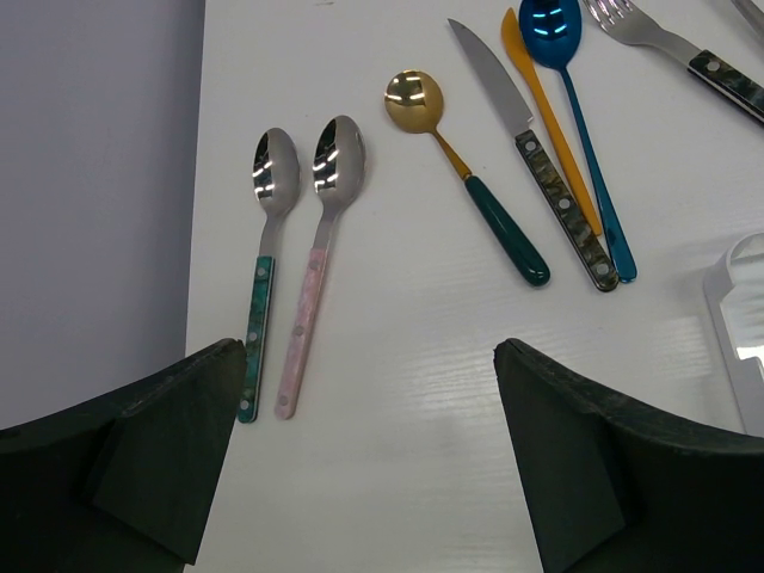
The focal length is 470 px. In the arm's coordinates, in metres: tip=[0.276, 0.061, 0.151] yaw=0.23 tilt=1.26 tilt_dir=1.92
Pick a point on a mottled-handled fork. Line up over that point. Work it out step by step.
Mottled-handled fork: pixel (627, 24)
Where the gripper would land: (457, 397)
Offset right in the picture ≈ 0.131 m
Offset up in the picture ≈ 0.233 m
Picture right, in the arm's axes = (cos(yaw), sin(yaw)) = (cos(0.23), sin(0.23)) = (0.974, 0.228)
Picture up, in the arm's axes = (-sin(yaw), cos(yaw)) = (-0.228, 0.974)
Move = offset right × picture right + offset up × picture up = 0.131 × (0.974, 0.228) + 0.233 × (-0.228, 0.974) = (0.074, 0.257) m
Goal = tip + move = (0.276, 0.061) + (0.074, 0.257) = (0.350, 0.318) m
Distance to move = √(0.074² + 0.257²) = 0.267 m
Lined up before the move (within 0.02 m)? 0.267 ≥ 0.02, so no
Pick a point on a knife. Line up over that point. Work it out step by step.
Knife: pixel (505, 96)
Where the gripper would land: (457, 397)
Offset right in the picture ≈ 0.048 m
Offset up in the picture ≈ 0.199 m
Picture right, in the arm's axes = (cos(yaw), sin(yaw)) = (cos(0.23), sin(0.23)) = (0.974, 0.228)
Picture up, in the arm's axes = (-sin(yaw), cos(yaw)) = (-0.228, 0.974)
Move = offset right × picture right + offset up × picture up = 0.048 × (0.974, 0.228) + 0.199 × (-0.228, 0.974) = (0.001, 0.205) m
Goal = tip + move = (0.276, 0.061) + (0.001, 0.205) = (0.277, 0.266) m
Distance to move = √(0.001² + 0.205²) = 0.205 m
Lined up before the move (within 0.02 m)? 0.205 ≥ 0.02, so no
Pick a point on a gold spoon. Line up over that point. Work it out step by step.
Gold spoon: pixel (412, 96)
Where the gripper would land: (457, 397)
Offset right in the picture ≈ -0.013 m
Offset up in the picture ≈ 0.202 m
Picture right, in the arm's axes = (cos(yaw), sin(yaw)) = (cos(0.23), sin(0.23)) = (0.974, 0.228)
Picture up, in the arm's axes = (-sin(yaw), cos(yaw)) = (-0.228, 0.974)
Move = offset right × picture right + offset up × picture up = -0.013 × (0.974, 0.228) + 0.202 × (-0.228, 0.974) = (-0.059, 0.194) m
Goal = tip + move = (0.276, 0.061) + (-0.059, 0.194) = (0.217, 0.255) m
Distance to move = √((-0.059)² + 0.194²) = 0.203 m
Lined up before the move (within 0.02 m)? 0.203 ≥ 0.02, so no
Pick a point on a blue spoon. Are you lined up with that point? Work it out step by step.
Blue spoon: pixel (550, 23)
Where the gripper would land: (457, 397)
Offset right in the picture ≈ 0.083 m
Offset up in the picture ≈ 0.234 m
Picture right, in the arm's axes = (cos(yaw), sin(yaw)) = (cos(0.23), sin(0.23)) = (0.974, 0.228)
Picture up, in the arm's axes = (-sin(yaw), cos(yaw)) = (-0.228, 0.974)
Move = offset right × picture right + offset up × picture up = 0.083 × (0.974, 0.228) + 0.234 × (-0.228, 0.974) = (0.027, 0.247) m
Goal = tip + move = (0.276, 0.061) + (0.027, 0.247) = (0.303, 0.308) m
Distance to move = √(0.027² + 0.247²) = 0.248 m
Lined up (within 0.02 m)? 0.248 ≥ 0.02, so no
